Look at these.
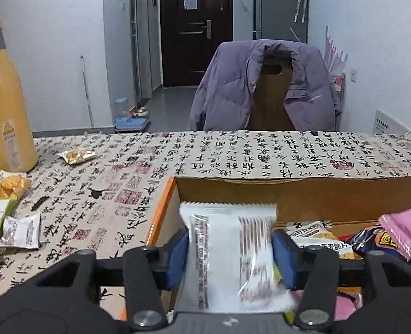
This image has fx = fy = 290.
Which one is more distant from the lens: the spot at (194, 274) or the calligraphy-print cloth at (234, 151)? the calligraphy-print cloth at (234, 151)
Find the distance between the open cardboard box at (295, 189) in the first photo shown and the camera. 31.1 cm
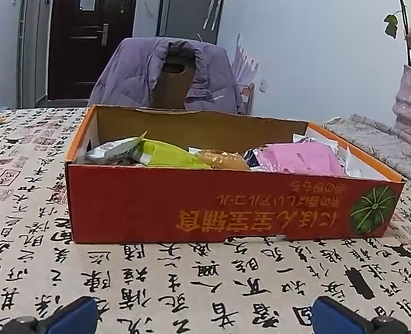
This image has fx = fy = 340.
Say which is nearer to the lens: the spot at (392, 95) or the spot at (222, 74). the spot at (392, 95)
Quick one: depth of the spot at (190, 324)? 19.6 cm
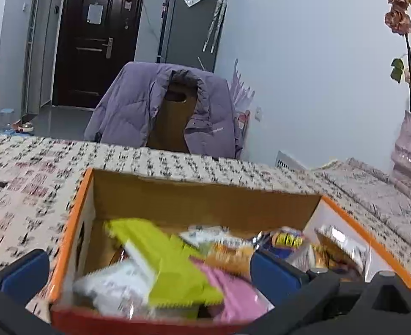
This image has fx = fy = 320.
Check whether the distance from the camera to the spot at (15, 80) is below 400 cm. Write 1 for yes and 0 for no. 1
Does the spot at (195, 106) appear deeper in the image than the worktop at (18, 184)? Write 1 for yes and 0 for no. 1
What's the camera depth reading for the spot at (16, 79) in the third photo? 272.9 cm
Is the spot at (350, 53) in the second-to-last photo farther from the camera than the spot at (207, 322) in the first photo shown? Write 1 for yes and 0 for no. 1
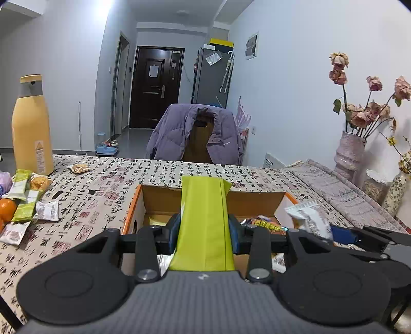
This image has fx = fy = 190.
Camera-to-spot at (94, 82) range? 212.7 cm
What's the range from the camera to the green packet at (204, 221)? 11.8 cm
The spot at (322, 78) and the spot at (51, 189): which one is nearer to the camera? the spot at (51, 189)
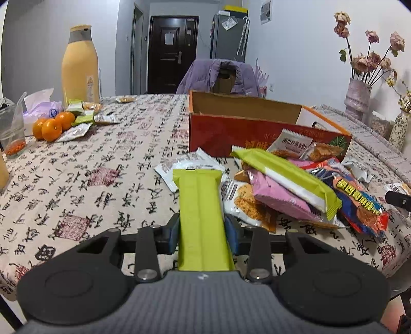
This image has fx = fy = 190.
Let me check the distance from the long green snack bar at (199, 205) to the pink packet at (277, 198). 7.4 cm
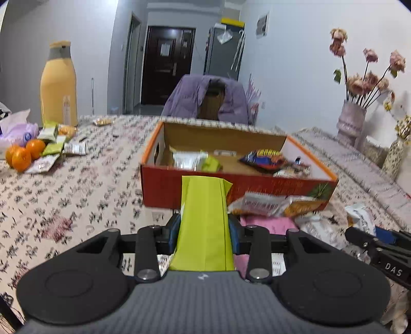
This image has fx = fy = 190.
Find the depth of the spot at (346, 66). 73.6 cm
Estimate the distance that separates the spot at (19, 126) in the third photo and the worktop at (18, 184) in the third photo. 283.1 cm
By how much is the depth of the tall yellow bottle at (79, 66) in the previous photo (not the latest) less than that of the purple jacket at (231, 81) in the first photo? 64.7 cm
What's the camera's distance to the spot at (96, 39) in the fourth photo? 187.0 cm
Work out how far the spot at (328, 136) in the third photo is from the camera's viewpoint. 134.7 cm
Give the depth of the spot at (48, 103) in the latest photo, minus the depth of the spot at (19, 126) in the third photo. -230.1 cm
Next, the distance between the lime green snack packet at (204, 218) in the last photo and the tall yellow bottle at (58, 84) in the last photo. 62.7 cm
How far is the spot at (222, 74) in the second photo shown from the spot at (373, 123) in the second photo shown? 65.4 cm
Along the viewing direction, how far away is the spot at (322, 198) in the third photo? 44.1 cm
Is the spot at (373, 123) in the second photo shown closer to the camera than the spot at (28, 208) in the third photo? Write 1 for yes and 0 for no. 0
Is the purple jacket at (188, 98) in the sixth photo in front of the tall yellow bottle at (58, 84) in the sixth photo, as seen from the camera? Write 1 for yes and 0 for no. 0
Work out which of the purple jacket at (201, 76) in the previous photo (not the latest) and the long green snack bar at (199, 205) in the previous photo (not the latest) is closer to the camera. the long green snack bar
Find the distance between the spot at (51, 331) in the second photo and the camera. 9.0 cm
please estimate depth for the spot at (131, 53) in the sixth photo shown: 319.9 cm
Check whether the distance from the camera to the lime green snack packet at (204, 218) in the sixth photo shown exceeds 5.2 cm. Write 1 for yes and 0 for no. 1
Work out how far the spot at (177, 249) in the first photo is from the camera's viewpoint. 11.4 cm
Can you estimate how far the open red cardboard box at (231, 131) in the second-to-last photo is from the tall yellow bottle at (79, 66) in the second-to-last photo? 55.0 cm
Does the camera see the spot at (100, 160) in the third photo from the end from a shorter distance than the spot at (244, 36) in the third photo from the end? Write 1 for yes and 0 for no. 1
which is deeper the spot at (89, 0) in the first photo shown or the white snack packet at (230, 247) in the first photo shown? the spot at (89, 0) in the first photo shown
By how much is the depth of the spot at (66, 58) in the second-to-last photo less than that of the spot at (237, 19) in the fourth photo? 207.4 cm
